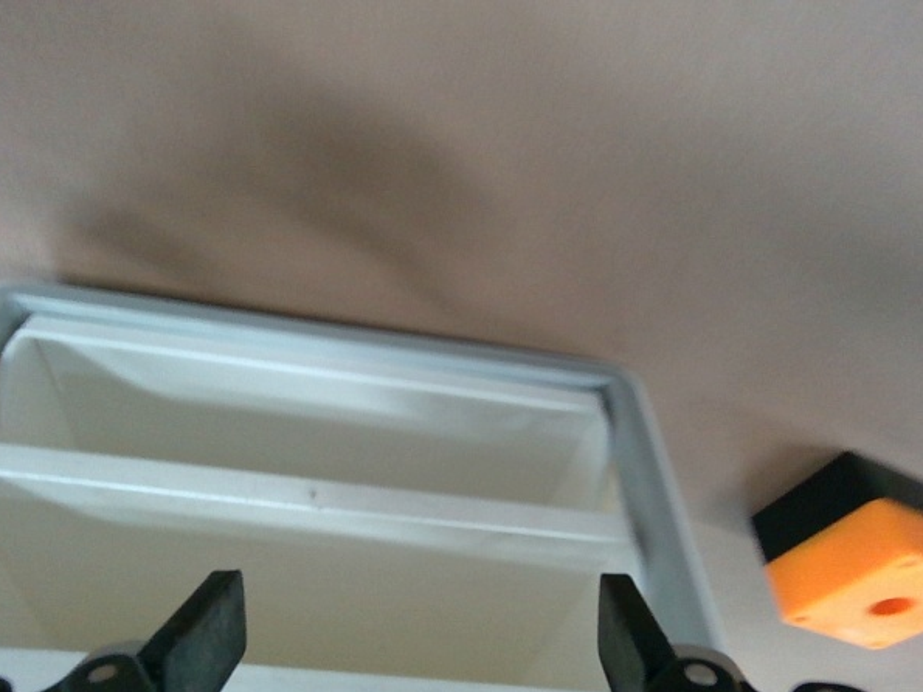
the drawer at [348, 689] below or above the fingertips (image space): Below.
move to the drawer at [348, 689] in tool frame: Left: 2.1 centimetres; down: 2.6 centimetres; forward: 0.3 centimetres.
